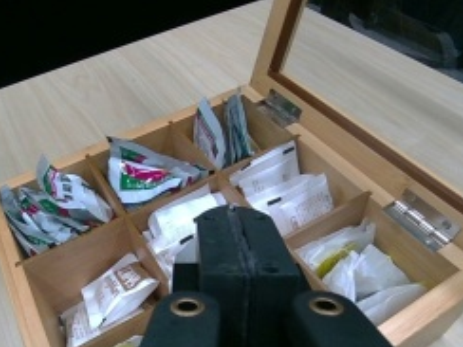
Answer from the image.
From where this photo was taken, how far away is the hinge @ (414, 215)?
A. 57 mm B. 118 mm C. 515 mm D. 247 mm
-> D
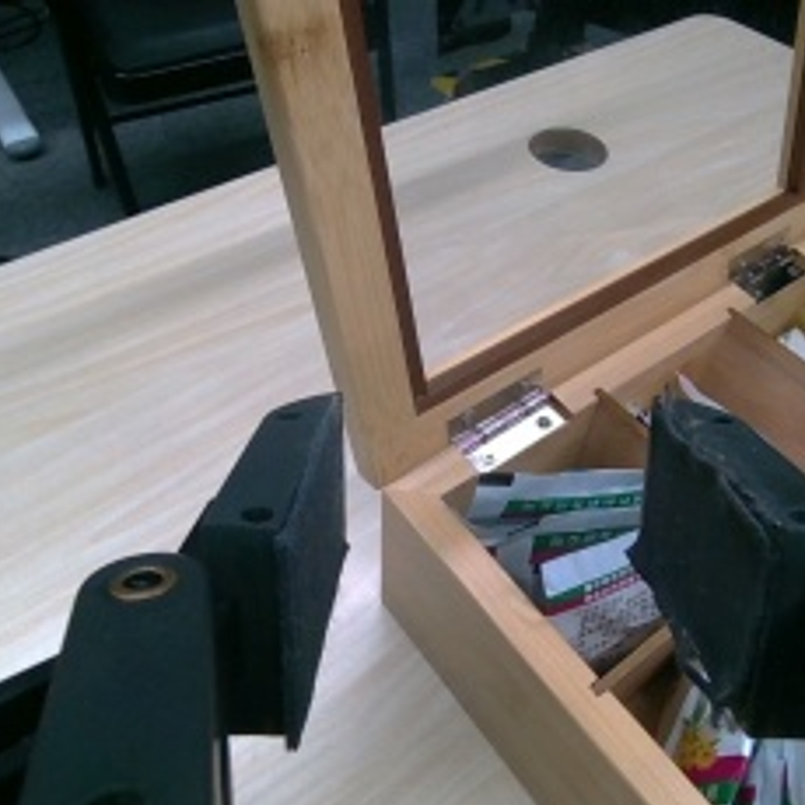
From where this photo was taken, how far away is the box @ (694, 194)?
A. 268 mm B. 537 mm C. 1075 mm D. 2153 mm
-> A
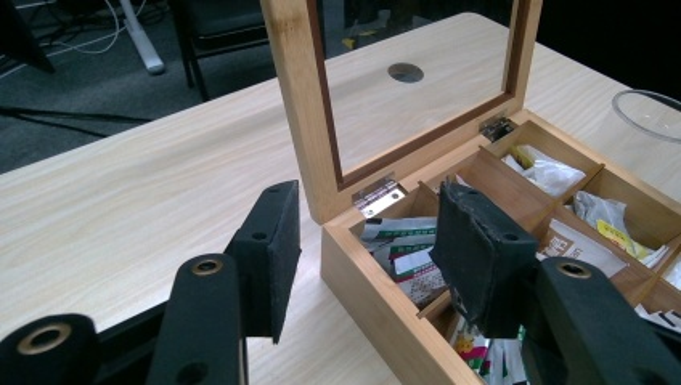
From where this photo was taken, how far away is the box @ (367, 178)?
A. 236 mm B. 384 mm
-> A
